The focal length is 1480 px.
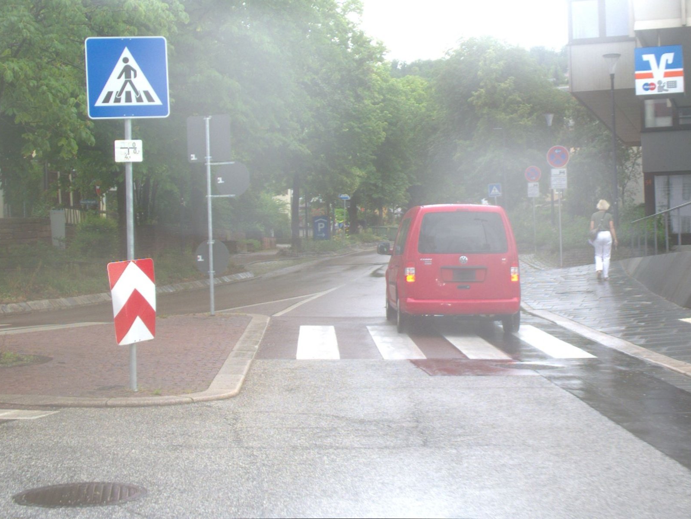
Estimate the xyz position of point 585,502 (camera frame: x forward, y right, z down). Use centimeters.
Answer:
(842, 137, 137)

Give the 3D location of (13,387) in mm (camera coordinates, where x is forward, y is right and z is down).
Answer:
(14190, -3183, 1220)

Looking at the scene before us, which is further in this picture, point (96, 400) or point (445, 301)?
point (445, 301)

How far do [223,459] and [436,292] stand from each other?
1022cm

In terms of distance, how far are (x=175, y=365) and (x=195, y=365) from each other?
219mm

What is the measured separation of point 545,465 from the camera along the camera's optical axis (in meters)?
9.67

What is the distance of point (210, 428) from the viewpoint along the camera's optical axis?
37.5 ft

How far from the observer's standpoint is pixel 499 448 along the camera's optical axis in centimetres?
1051

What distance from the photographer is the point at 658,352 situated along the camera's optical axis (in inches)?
702

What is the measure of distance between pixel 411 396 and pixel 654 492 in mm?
4973

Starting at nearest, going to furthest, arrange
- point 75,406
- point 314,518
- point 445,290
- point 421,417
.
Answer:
point 314,518
point 421,417
point 75,406
point 445,290

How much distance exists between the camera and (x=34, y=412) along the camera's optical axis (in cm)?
1299

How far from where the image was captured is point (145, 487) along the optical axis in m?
9.03

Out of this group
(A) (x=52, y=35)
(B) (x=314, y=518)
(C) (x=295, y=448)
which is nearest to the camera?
(B) (x=314, y=518)

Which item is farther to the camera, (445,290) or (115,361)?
(445,290)

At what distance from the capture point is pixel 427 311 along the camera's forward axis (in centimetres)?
1997

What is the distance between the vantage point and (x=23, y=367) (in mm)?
15926

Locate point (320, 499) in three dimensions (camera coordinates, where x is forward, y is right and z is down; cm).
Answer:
(858, -15, 138)

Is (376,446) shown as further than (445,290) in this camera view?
No

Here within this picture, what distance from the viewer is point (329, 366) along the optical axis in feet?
53.7

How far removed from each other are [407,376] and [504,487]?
253 inches

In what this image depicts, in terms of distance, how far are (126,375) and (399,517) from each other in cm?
767

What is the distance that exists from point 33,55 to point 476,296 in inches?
278
